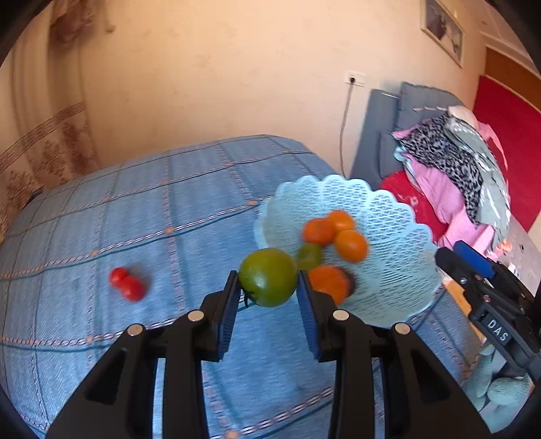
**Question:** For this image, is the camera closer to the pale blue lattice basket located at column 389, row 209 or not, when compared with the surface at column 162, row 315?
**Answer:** no

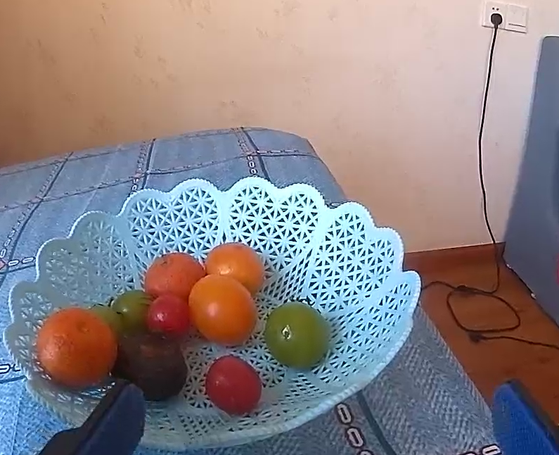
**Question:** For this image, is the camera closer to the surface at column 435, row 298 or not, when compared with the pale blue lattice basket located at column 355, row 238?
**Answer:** no

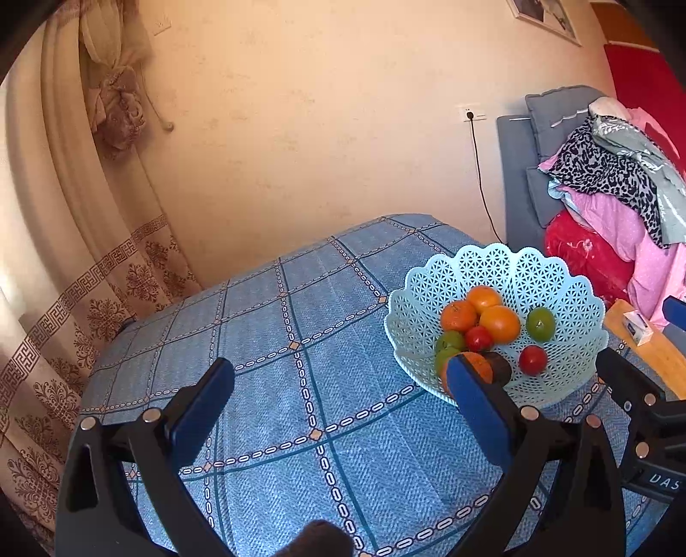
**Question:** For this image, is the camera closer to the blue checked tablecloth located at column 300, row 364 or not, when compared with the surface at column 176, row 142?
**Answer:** yes

